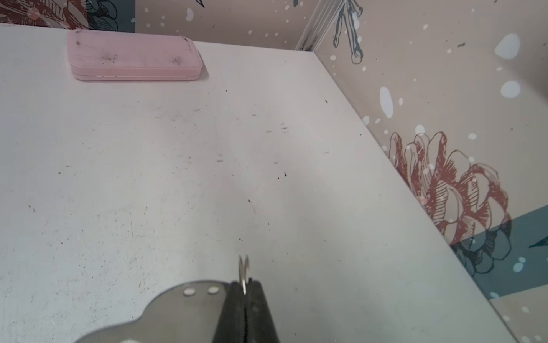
Input: is the spot at column 58, row 292 nearer to camera compared to the spot at column 396, row 28
Write 1 for yes and 0 for no.
Output: 1
Input: Check whether the distance from the camera to the spot at column 154, row 280 is below 5 inches. Write 1 for yes and 0 for no.
Output: 0
Input: Let me know the depth of the spot at column 390, row 36.
Output: 22.2 inches.
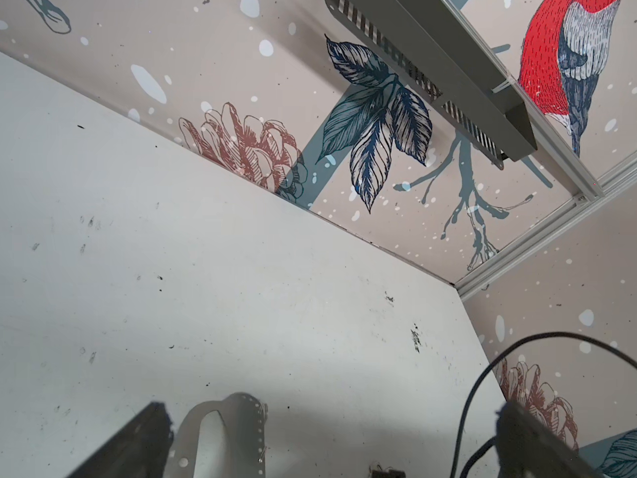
Input: is the spot at column 291, row 317 nearer to camera compared to the spot at column 567, row 440
Write 1 for yes and 0 for no.
Output: 1
Input: Check whether the distance from the camera to the spot at column 505, row 123 is below 13 inches. Write 1 for yes and 0 for no.
Output: 0
Input: Let me know the depth of the spot at column 614, row 375.
Output: 26.7 inches.
